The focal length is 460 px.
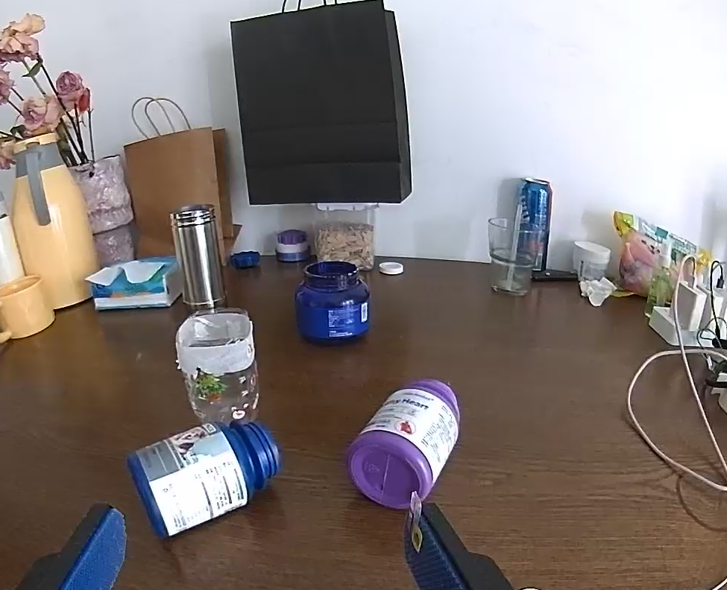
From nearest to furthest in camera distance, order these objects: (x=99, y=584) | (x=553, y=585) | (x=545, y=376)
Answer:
1. (x=99, y=584)
2. (x=553, y=585)
3. (x=545, y=376)

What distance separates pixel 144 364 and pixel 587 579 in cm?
48.7

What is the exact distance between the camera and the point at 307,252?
0.844 meters

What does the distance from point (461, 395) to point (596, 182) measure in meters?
0.565

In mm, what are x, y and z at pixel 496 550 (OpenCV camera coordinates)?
(97, 161, 261)

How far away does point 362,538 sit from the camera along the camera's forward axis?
0.888 feet

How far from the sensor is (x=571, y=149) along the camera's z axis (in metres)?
0.742

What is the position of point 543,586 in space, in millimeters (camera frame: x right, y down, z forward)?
(126, 172, 232)

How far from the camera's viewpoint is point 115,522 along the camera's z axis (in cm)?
8.8

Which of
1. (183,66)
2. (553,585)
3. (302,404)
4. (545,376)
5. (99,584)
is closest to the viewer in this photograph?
(99,584)

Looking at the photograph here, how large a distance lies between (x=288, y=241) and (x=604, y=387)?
1.893 feet

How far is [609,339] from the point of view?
56.1 cm

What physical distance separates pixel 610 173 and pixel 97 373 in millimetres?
882

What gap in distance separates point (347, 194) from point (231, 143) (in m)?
0.281

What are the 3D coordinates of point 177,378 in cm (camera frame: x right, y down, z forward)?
(-19.7, 8.6, 45.3)

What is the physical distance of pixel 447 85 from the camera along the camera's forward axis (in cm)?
73.4

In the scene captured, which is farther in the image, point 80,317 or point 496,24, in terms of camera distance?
point 496,24

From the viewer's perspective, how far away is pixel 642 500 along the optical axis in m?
0.296

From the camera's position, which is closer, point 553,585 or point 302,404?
point 553,585

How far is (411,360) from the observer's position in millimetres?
496

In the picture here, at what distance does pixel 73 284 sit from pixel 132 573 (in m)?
0.584

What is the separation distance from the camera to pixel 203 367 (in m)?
0.337

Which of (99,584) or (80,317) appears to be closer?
(99,584)
